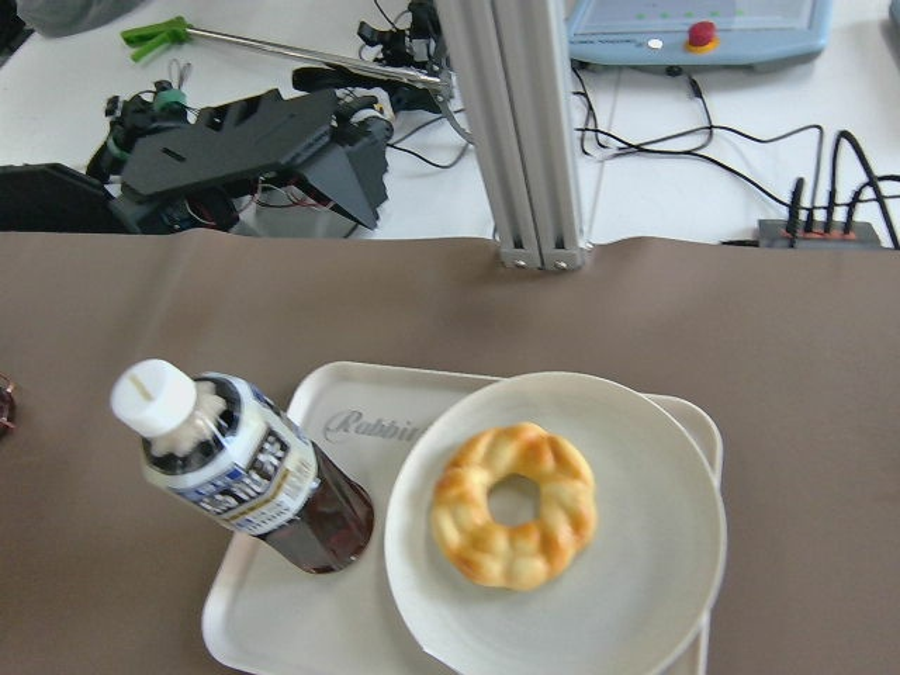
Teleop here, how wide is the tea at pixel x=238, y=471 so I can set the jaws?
I'd estimate 6.1 cm.
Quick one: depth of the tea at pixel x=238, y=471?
Estimated at 30.1 cm.
